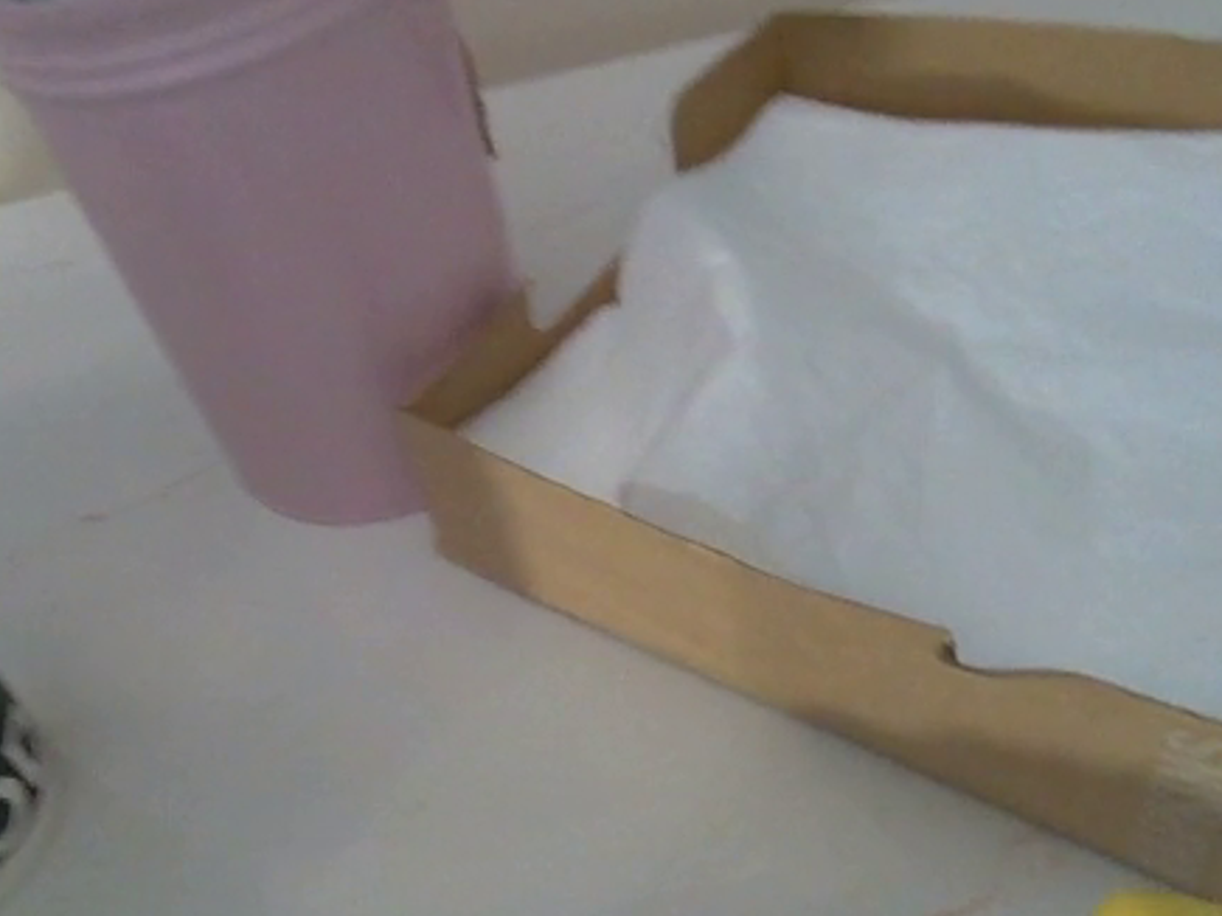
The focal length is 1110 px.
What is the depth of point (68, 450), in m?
0.379
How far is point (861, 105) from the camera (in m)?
0.363
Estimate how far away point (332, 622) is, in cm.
30.2
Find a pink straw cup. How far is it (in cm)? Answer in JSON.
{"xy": [257, 209], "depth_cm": 25.0}
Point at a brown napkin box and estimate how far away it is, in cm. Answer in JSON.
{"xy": [861, 661], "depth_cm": 21.4}
